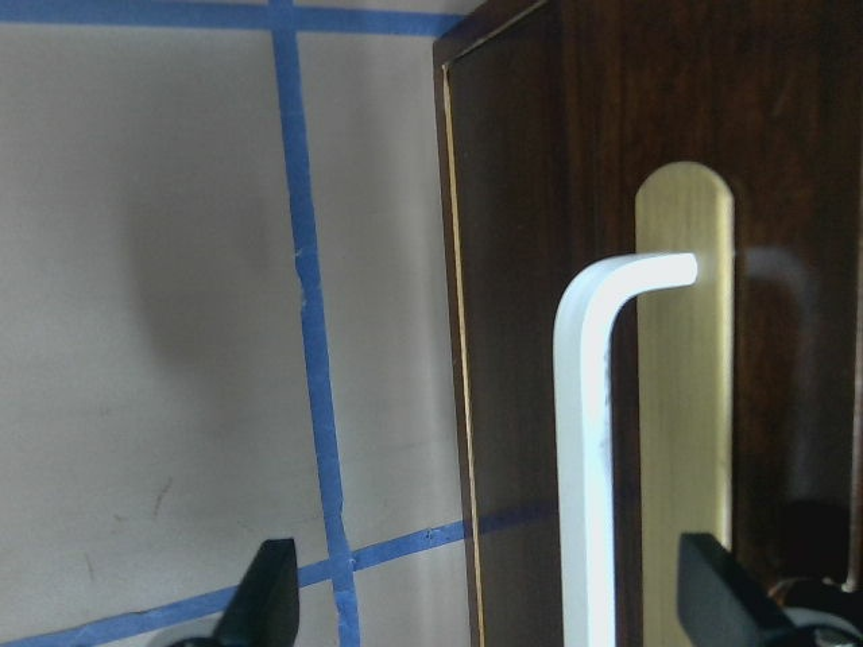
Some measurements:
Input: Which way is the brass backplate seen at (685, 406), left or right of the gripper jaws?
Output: Right.
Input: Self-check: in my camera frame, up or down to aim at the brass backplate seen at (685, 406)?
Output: Up.
